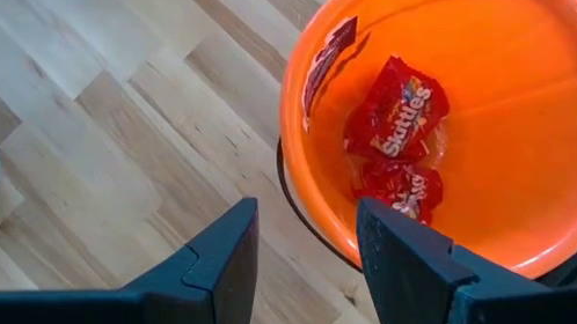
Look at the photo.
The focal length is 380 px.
- How far sideways must you move the gripper to be aligned with the orange bucket at (548, 113)? Measure in centimetres. Round it. Count right as positive.
= 14
- Distance from the jaw tips to the orange bucket at (548, 113) along the approach axis? Measure in centimetres. Round it.
= 11
